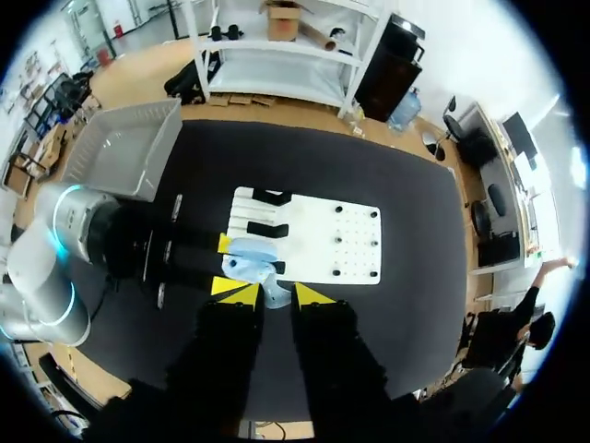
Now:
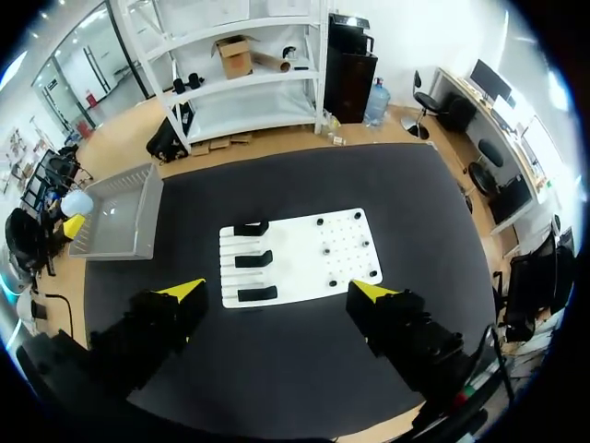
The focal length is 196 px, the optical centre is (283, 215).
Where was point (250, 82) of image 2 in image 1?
[289, 49]
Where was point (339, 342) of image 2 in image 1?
hidden
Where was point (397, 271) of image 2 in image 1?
[394, 279]
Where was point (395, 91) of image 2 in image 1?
[427, 106]
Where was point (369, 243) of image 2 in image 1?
[377, 243]
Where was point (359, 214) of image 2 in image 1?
[375, 213]
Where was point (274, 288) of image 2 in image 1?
[282, 264]
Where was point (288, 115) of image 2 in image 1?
[316, 92]
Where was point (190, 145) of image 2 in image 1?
[210, 93]
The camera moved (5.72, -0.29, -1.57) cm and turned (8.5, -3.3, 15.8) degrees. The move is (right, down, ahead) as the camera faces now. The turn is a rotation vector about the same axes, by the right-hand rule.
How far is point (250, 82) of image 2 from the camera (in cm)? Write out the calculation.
In image 1: (289, 49)
Lens distortion: too large to triangulate
Depth ≈ 106.7 cm
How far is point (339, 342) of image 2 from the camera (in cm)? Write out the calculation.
In image 1: hidden, so can't triangulate
Depth ≈ 27.8 cm
